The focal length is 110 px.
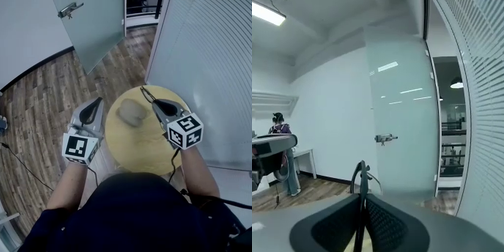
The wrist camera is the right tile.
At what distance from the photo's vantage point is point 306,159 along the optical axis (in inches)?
89.12

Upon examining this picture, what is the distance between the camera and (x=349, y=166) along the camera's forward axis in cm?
193.5

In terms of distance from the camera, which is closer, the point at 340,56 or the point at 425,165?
the point at 425,165

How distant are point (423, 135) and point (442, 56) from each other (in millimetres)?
1293

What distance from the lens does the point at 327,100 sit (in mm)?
2008

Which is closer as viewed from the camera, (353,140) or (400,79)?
(400,79)

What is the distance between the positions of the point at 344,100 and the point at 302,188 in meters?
1.972

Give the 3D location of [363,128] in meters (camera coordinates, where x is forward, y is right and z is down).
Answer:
(1.817, -0.234, 0.040)

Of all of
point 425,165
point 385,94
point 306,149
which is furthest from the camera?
point 306,149

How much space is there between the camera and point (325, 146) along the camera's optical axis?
207.7 cm

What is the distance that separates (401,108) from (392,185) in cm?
88.6

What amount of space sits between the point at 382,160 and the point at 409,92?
2.685 feet

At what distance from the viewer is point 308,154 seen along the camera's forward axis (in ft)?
7.299

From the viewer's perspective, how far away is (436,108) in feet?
4.591

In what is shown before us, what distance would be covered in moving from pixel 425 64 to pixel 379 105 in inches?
35.59

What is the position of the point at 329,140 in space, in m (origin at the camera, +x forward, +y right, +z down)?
(2.038, -0.962, 0.287)

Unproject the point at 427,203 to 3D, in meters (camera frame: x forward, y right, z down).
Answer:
(1.325, 0.750, 1.082)

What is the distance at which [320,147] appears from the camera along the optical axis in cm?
212.2

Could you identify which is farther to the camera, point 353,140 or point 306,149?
point 306,149

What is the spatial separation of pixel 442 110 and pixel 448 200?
5.188 ft

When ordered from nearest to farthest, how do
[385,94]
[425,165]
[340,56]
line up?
[385,94], [425,165], [340,56]

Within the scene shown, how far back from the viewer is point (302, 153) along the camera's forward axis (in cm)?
194.3

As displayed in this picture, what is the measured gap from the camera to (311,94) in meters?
2.127
